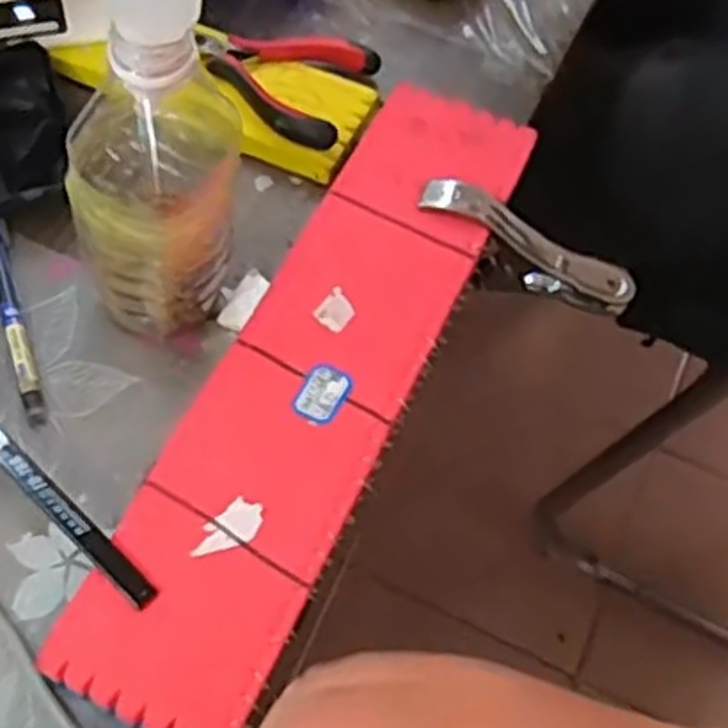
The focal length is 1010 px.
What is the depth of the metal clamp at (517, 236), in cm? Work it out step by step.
Opposite edges: (421, 192), (626, 309)
Actual span ~ 11.8 cm
Span in the image = sqrt((626 - 421)**2 + (309 - 192)**2) = 236 px
Distance = focal length * actual span / span in the image = 1010 * 11.8 / 236 = 50.5 cm
